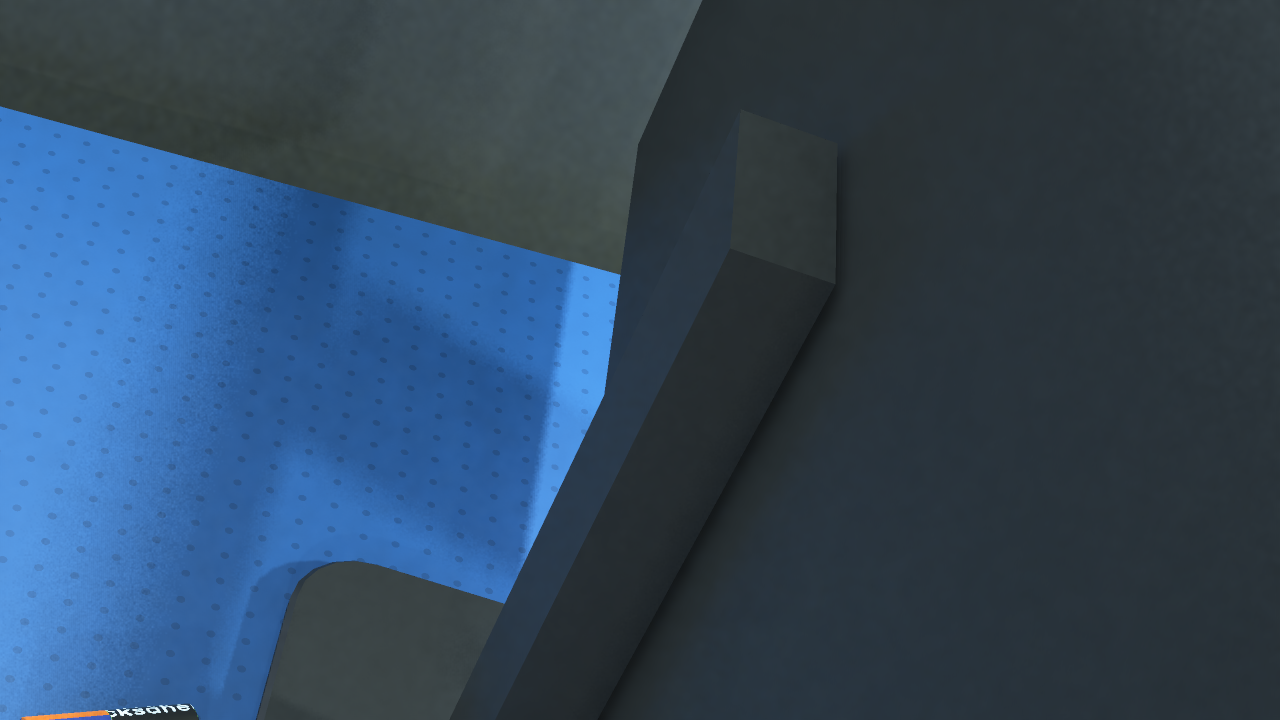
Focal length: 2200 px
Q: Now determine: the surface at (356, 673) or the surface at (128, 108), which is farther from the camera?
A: the surface at (128, 108)
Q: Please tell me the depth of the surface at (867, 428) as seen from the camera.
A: approx. 43.1 centimeters
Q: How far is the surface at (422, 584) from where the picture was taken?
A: approx. 74.9 centimeters
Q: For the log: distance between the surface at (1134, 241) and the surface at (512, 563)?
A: approx. 48.3 centimeters
